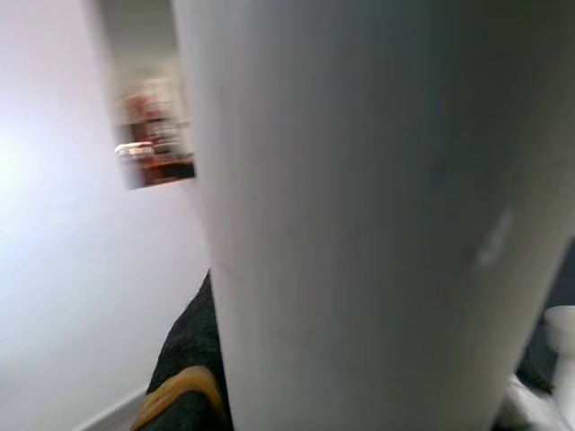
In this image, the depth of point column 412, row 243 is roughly 2 inches.
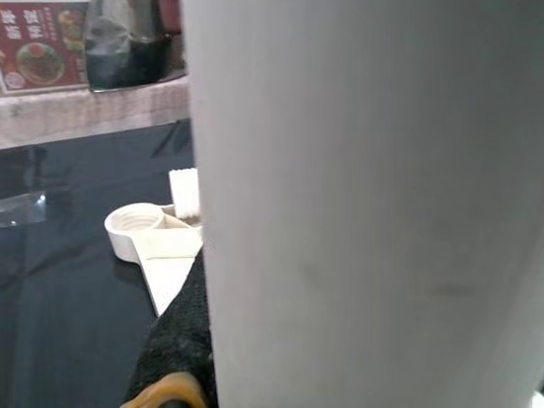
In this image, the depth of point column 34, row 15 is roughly 33 inches.
